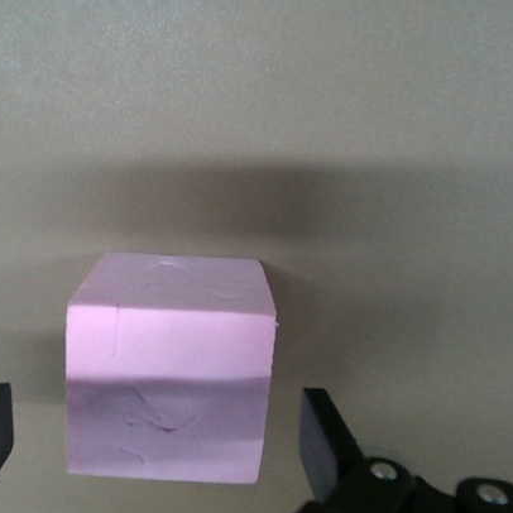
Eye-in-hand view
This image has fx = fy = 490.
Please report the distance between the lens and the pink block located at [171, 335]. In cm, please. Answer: 14.8 centimeters
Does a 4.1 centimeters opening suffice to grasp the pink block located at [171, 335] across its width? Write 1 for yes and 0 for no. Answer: 0
